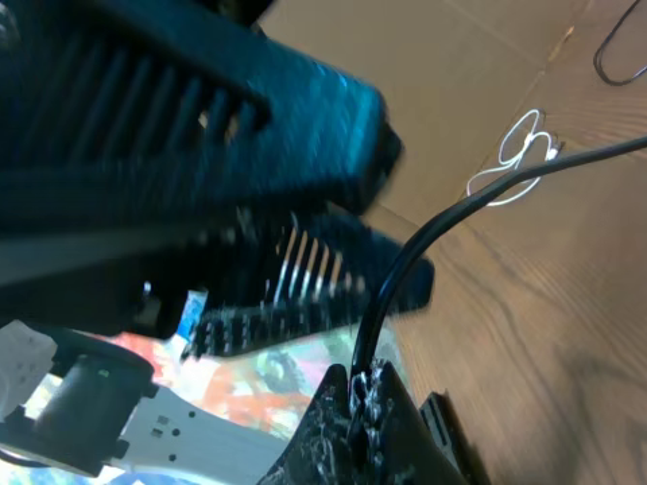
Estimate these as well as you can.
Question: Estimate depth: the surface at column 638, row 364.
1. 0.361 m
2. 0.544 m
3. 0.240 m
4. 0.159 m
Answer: 1

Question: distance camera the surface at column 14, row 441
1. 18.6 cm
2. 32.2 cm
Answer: 2

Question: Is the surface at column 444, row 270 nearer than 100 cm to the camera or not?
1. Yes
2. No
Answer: 1

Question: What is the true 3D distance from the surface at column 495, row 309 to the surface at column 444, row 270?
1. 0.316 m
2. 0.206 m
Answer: 2

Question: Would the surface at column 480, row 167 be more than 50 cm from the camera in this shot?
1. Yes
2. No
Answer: 1

